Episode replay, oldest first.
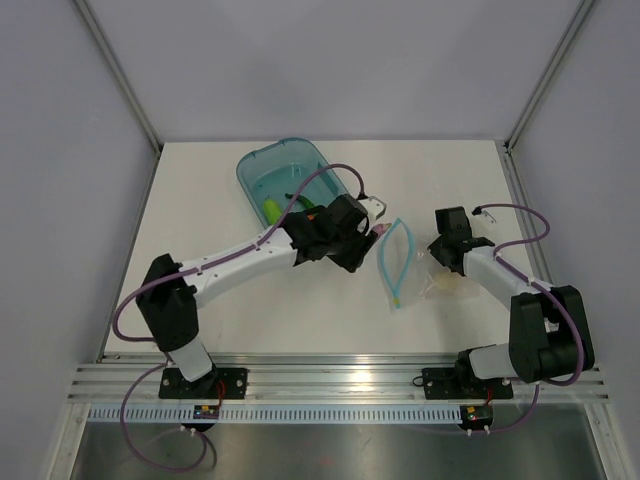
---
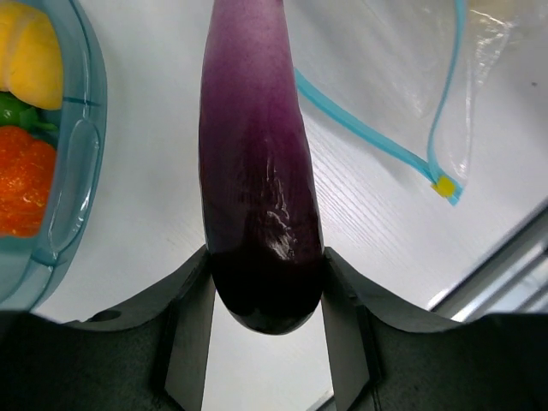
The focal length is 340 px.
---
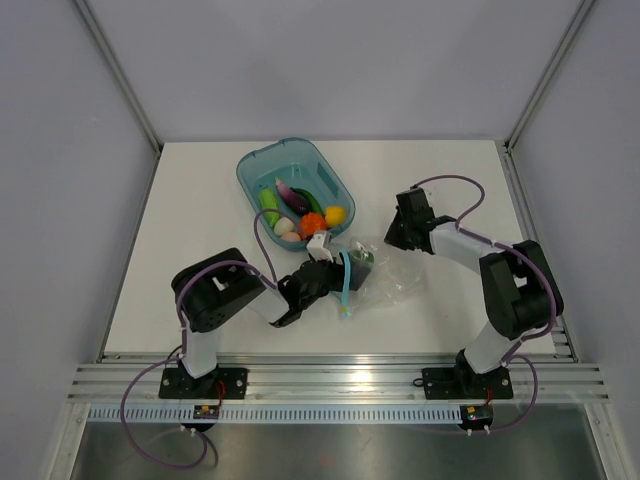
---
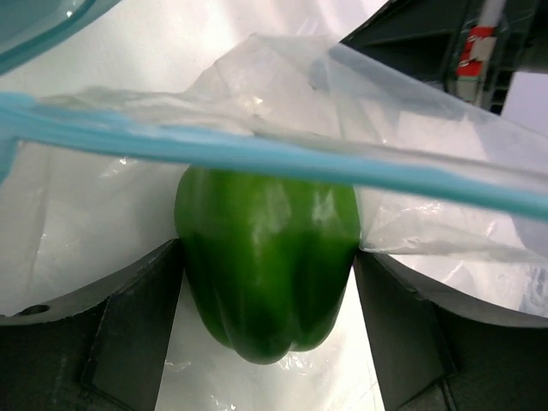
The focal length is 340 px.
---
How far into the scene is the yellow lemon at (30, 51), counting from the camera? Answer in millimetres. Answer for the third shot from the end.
208 mm.
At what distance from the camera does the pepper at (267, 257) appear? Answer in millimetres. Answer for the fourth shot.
112 mm.
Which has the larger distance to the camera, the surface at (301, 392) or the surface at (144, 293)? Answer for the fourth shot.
The surface at (301, 392).
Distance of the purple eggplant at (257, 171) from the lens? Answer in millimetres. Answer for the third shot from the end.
113 mm.
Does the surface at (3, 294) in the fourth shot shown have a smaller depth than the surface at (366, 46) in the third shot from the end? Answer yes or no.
Yes.
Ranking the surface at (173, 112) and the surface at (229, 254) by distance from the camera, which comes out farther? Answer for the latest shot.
The surface at (173, 112).
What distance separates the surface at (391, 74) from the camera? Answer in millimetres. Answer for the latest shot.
175 mm.
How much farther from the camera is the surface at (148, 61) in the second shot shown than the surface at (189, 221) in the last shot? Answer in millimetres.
137 mm.
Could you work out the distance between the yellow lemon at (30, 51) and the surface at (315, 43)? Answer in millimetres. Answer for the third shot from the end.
198 mm.
